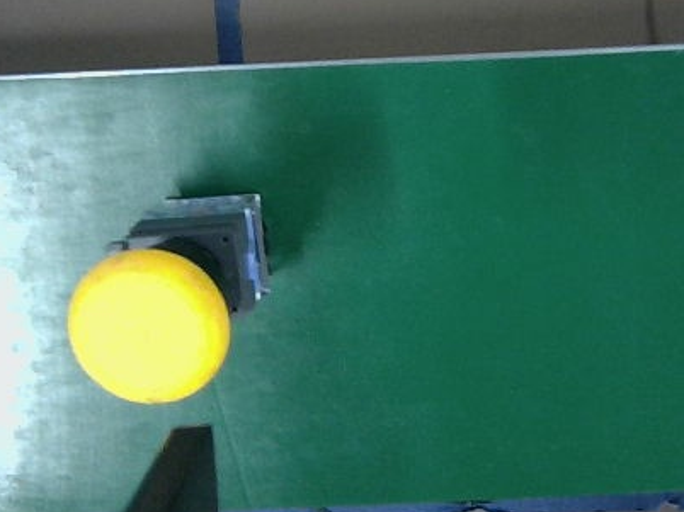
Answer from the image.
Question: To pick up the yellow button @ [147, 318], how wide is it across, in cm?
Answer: ~4.1 cm

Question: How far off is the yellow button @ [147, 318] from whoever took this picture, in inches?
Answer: ~7.9 in

